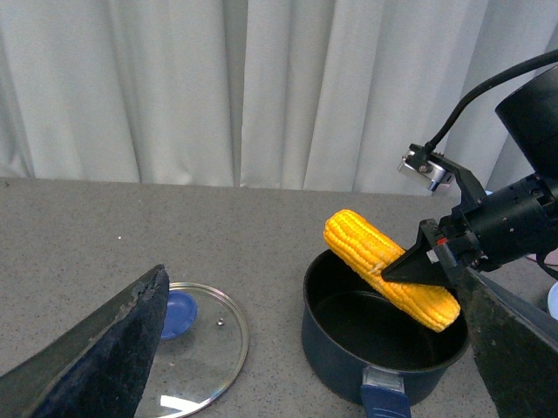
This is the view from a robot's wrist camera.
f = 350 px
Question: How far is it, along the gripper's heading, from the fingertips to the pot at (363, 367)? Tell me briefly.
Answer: About 116 millimeters along the axis.

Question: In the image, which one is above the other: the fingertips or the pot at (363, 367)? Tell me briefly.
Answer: In the image, the fingertips are above the pot at (363, 367).

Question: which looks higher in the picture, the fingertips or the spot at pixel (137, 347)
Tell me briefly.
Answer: In the picture, the fingertips appear higher than the spot at pixel (137, 347).

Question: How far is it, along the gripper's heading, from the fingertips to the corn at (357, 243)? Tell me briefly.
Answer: About 205 millimeters along the axis.

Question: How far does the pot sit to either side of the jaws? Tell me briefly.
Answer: For the pot: 64 millimeters to the right.

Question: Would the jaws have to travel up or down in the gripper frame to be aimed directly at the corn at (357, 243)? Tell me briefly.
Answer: It's down.

